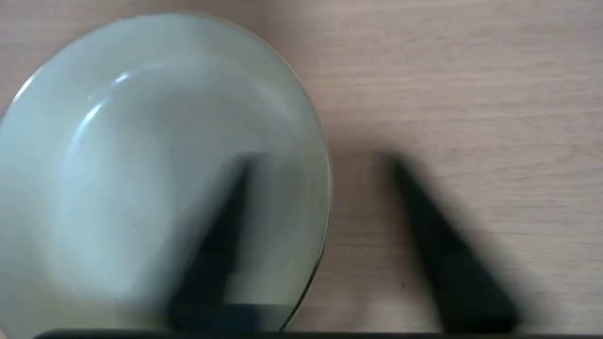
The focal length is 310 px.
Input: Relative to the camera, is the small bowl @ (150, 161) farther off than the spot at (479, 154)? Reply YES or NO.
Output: YES
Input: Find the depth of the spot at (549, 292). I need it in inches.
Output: 4.7 in
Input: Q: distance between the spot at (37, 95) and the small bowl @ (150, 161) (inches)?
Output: 2.3 in
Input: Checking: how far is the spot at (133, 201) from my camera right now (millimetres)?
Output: 151 mm
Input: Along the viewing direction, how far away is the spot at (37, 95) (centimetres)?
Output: 14.2 cm
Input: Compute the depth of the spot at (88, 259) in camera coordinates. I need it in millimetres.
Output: 147 mm
